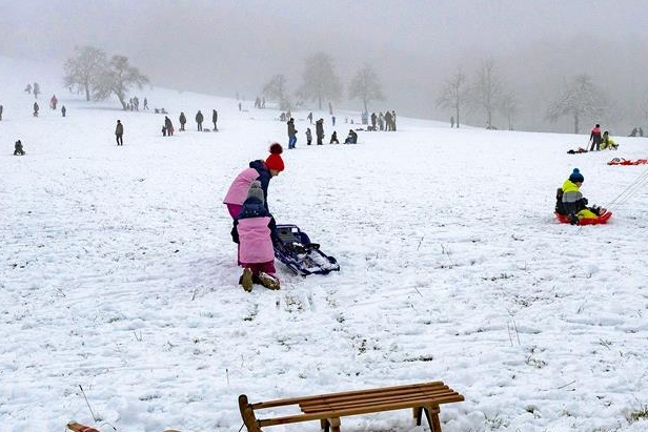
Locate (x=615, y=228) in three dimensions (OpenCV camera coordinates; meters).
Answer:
(5.83, 0.25, 12.32)

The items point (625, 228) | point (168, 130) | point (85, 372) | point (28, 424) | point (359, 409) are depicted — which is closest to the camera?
point (359, 409)

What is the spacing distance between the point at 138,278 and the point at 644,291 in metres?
7.74

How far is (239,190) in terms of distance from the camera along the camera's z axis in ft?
32.2

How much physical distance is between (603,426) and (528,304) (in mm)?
3211

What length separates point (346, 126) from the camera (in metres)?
64.4

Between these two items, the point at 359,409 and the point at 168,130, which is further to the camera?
the point at 168,130

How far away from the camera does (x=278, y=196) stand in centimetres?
1955

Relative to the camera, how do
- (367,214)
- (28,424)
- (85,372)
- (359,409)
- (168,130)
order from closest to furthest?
(359,409) → (28,424) → (85,372) → (367,214) → (168,130)

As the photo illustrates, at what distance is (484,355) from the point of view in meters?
6.76

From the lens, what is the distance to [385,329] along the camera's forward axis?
25.7ft

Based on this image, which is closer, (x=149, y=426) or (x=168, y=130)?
(x=149, y=426)

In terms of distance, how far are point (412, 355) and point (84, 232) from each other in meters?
9.64

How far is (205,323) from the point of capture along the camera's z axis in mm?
8444

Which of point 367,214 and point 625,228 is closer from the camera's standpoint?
point 625,228

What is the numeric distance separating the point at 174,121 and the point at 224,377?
6385 cm

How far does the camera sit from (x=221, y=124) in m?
61.6

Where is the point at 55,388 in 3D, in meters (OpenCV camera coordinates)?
(-2.72, 1.76, 6.69)

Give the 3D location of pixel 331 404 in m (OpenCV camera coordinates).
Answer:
(0.07, 1.56, 5.25)

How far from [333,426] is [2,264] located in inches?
353

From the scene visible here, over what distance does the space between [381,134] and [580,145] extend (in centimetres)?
1750

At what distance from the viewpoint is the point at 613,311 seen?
305 inches

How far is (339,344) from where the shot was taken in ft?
24.4
